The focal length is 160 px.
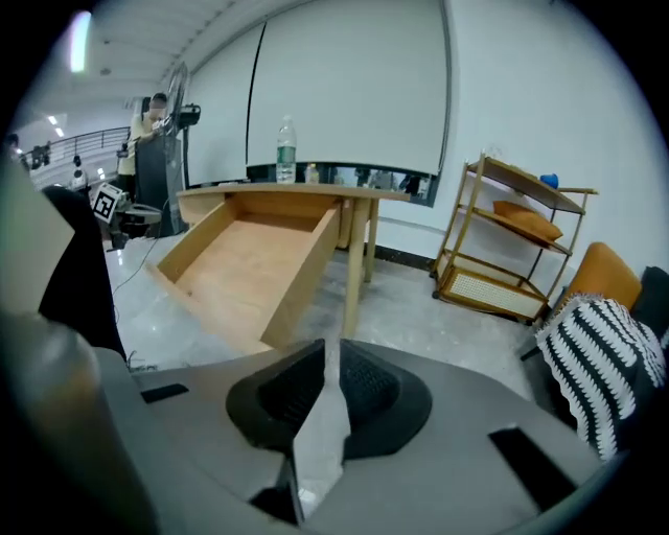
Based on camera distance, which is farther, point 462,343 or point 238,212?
point 462,343

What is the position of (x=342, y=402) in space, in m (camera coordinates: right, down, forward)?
(0.022, 0.358, 0.342)

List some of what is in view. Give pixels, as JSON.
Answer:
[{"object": "shelf rack", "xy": [513, 240]}]

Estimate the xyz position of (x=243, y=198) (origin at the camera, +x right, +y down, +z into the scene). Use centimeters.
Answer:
(-27.1, -20.6, 41.5)

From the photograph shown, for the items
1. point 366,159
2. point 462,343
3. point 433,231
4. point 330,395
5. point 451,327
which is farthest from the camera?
point 366,159

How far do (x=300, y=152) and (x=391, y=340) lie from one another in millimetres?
1451

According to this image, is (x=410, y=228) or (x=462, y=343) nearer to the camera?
(x=462, y=343)

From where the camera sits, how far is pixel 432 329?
0.56 meters

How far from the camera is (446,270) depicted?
26.75 inches

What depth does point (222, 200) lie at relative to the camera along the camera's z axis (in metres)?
0.41

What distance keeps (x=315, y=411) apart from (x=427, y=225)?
3.378ft

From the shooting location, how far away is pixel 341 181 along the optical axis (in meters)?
1.25

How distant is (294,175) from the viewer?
0.49 metres

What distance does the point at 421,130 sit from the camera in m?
0.78

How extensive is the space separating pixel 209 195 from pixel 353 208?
48.2 centimetres

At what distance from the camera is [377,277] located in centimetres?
88.7

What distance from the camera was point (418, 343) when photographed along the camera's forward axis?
1.643 ft
